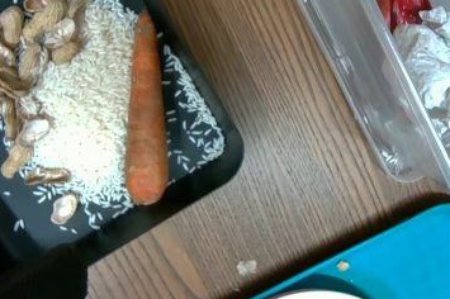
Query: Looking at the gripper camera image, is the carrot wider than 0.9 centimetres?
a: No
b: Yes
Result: b: Yes
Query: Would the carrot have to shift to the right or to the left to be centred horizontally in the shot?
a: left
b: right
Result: b: right
